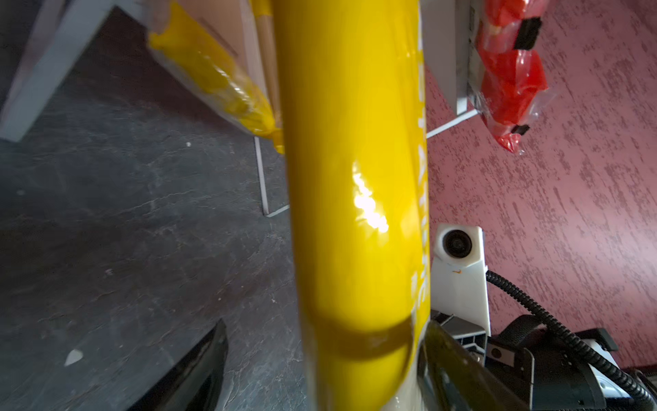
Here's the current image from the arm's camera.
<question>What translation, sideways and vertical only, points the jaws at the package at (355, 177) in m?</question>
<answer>0.007 to the right; 0.067 up</answer>
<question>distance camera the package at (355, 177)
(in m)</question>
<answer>0.060</answer>
